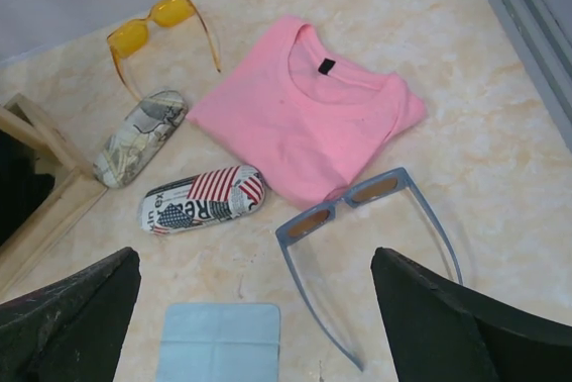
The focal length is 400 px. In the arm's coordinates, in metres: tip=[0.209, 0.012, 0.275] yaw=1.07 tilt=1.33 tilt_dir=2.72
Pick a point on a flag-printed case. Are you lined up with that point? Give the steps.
Flag-printed case: pixel (203, 200)
Spot straight below the gripper: (348, 335)
Gap right in the image ≈ -0.144 m
Gap up in the image ≈ 0.146 m
Image right, in the arm's axes = (cos(yaw), sin(yaw)) = (cos(1.07), sin(1.07)) = (0.480, 0.877)
Image up, in the arm's axes = (-sin(yaw), cos(yaw)) = (-0.877, 0.480)
Move = gap right × image right + gap up × image up = -0.144 × (0.480, 0.877) + 0.146 × (-0.877, 0.480) = (-0.197, -0.056) m
Target = tip + move = (0.209, 0.012) + (-0.197, -0.056) = (0.012, -0.044) m
Distance to move = √((-0.197)² + (-0.056)²) = 0.205 m
Lined up (within 0.02 m)? 0.205 ≥ 0.02, so no
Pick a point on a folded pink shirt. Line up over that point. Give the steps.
Folded pink shirt: pixel (309, 106)
Spot straight below the gripper: (348, 335)
Gap right in the image ≈ -0.019 m
Gap up in the image ≈ 0.255 m
Image right, in the arm's axes = (cos(yaw), sin(yaw)) = (cos(1.07), sin(1.07)) = (0.480, 0.877)
Image up, in the arm's axes = (-sin(yaw), cos(yaw)) = (-0.877, 0.480)
Move = gap right × image right + gap up × image up = -0.019 × (0.480, 0.877) + 0.255 × (-0.877, 0.480) = (-0.233, 0.106) m
Target = tip + move = (0.209, 0.012) + (-0.233, 0.106) = (-0.024, 0.118) m
Distance to move = √((-0.233)² + 0.106²) = 0.256 m
Already lined up (within 0.02 m)? 0.256 ≥ 0.02, so no
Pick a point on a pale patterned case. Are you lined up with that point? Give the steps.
Pale patterned case: pixel (139, 138)
Spot straight below the gripper: (348, 335)
Gap right in the image ≈ -0.245 m
Gap up in the image ≈ 0.251 m
Image right, in the arm's axes = (cos(yaw), sin(yaw)) = (cos(1.07), sin(1.07)) = (0.480, 0.877)
Image up, in the arm's axes = (-sin(yaw), cos(yaw)) = (-0.877, 0.480)
Move = gap right × image right + gap up × image up = -0.245 × (0.480, 0.877) + 0.251 × (-0.877, 0.480) = (-0.338, -0.094) m
Target = tip + move = (0.209, 0.012) + (-0.338, -0.094) = (-0.129, -0.082) m
Distance to move = √((-0.338)² + (-0.094)²) = 0.351 m
Lined up (within 0.02 m)? 0.351 ≥ 0.02, so no
